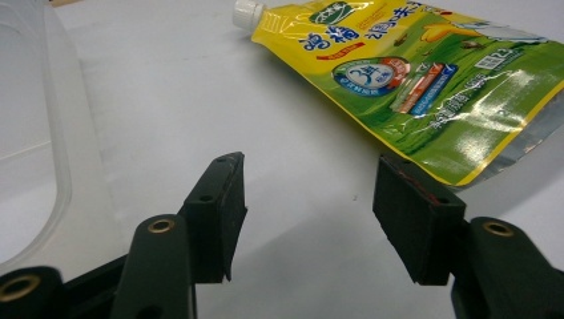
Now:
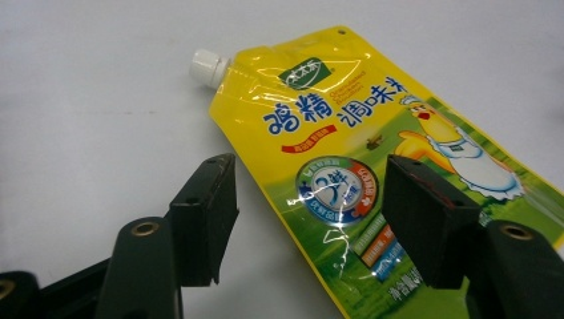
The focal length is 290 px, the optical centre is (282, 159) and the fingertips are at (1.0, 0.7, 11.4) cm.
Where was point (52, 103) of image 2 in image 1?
[127, 59]
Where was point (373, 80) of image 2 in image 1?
[394, 6]
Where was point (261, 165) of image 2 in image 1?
[300, 67]
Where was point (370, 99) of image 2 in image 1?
[393, 17]
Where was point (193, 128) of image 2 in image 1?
[239, 62]
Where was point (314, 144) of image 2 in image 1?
[345, 54]
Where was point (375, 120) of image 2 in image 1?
[400, 27]
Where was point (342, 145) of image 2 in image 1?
[371, 51]
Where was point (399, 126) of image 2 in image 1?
[423, 23]
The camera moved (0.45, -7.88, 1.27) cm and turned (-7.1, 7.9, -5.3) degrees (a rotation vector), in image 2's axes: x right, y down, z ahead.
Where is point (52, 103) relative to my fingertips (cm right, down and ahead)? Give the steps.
Match in image 1: (127, 59)
Lens distortion: small
Corrected for the turn = (127, 59) rotated by (7.1, -7.9, 5.3) degrees = (73, -13)
Disparity in y = -13 - 103 = -116 px
Pixels from centre = -13 - 159 = -172 px
Depth = (focal length * move down - pixels from centre * move ahead) / disparity = (290 * (-7.88) - (-172) * 1.27) / (-116) = (-2285.2 - (-218.44)) / (-116) = -2066.76 / (-116) = 17.8 cm
Right of the camera: about -14.3 cm
Down from the camera: about -3.5 cm
Offset = (right, down, depth) - fingertips = (-14.3, -3.5, 17.8) - (1.0, 0.7, 11.4) = (-15.3, -4.2, 6.4) cm
Between the fingers? no
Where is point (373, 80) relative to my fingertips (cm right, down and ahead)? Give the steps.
Match in image 1: (394, 6)
Lens distortion: small
Corrected for the turn = (394, 6) rotated by (7.1, -7.9, 5.3) degrees = (372, -25)
Disparity in y = -25 - 80 = -105 px
Pixels from centre = -25 - 159 = -184 px
Depth = (focal length * move down - pixels from centre * move ahead) / disparity = (290 * (-7.88) - (-184) * 1.27) / (-105) = (-2285.2 - (-233.68)) / (-105) = -2051.52 / (-105) = 19.5 cm
Right of the camera = (x - centre x) * depth / focal length = (373 - 282) * 19.5 / 290 = 6.1 cm
Down from the camera = (y - centre y) * depth / focal length = (80 - 159) * 19.5 / 290 = -5.3 cm
Offset = (right, down, depth) - fingertips = (6.1, -5.3, 19.5) - (1.0, 0.7, 11.4) = (5.1, -6.0, 8.1) cm
Between the fingers? no
